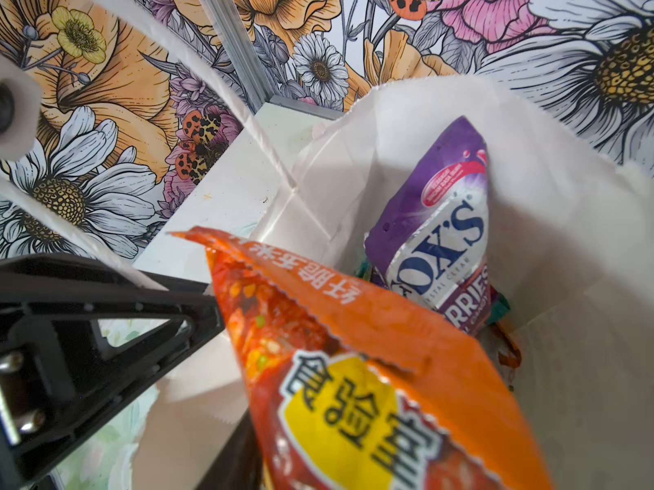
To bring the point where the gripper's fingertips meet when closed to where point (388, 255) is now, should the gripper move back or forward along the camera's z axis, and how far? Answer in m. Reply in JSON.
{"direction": "forward", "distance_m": 0.069}

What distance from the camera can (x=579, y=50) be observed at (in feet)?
0.985

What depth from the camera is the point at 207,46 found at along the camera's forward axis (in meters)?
0.553

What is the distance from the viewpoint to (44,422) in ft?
0.286

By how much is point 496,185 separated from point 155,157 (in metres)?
0.603

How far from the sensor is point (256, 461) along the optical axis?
2.36 inches

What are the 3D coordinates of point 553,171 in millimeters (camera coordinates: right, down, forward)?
(98, -30, 123)

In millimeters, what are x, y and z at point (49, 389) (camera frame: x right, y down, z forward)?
(-96, 47, 90)

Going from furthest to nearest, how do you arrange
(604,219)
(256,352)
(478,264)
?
1. (478,264)
2. (604,219)
3. (256,352)

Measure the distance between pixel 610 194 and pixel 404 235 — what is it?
0.081 metres

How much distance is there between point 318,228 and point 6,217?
54.5cm

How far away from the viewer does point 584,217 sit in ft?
0.397

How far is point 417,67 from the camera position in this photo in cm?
41.5

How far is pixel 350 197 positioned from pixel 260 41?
21.74 inches

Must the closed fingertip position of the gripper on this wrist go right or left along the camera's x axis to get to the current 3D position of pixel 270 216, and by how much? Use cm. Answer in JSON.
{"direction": "left", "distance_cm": 2.6}

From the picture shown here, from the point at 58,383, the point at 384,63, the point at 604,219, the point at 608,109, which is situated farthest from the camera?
the point at 384,63

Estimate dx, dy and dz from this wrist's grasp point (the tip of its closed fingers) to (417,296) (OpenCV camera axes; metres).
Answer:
(0.053, -0.028, 0.059)

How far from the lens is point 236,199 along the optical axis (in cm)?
52.5

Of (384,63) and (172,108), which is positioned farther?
(172,108)

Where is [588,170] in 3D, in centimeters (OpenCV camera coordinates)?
(10.0, -2.7, 11.0)

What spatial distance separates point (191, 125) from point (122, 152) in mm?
144

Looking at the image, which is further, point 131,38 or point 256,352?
point 131,38

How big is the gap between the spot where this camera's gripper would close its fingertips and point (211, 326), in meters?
0.061

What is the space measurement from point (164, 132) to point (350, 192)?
530 millimetres

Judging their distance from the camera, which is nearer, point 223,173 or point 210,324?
point 210,324

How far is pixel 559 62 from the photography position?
316mm

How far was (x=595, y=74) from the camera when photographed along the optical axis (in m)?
0.307
